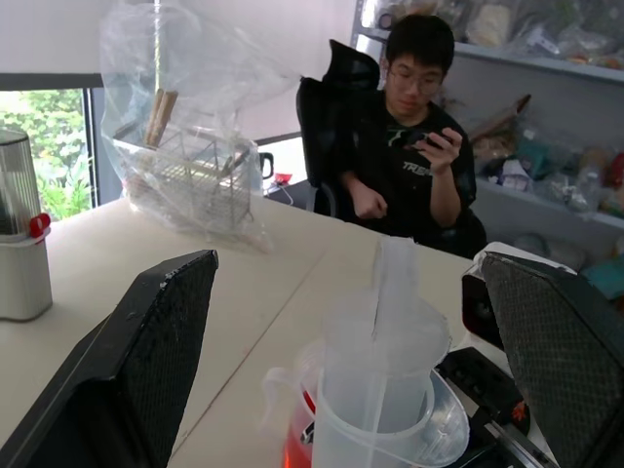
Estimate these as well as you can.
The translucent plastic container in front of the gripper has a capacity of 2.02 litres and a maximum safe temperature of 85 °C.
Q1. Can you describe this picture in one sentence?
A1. Two black gripper fingers frame a translucent plastic container on a pale table, while a person in a black T-shirt sits in the background looking at a handheld device.

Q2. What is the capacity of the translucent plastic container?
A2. 2.02 litres

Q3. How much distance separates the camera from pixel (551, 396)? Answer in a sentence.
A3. The camera is separated from pixel (551, 396) by 73mm.

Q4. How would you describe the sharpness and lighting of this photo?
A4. Slightly soft and grainy, with indoor light and a bright window

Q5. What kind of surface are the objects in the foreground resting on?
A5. They are on a pale, cream-coloured tabletop.

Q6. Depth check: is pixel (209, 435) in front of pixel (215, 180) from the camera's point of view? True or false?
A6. true

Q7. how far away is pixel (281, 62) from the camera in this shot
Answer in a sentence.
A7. In this image, the depth of pixel (281, 62) is roughly 511mm.

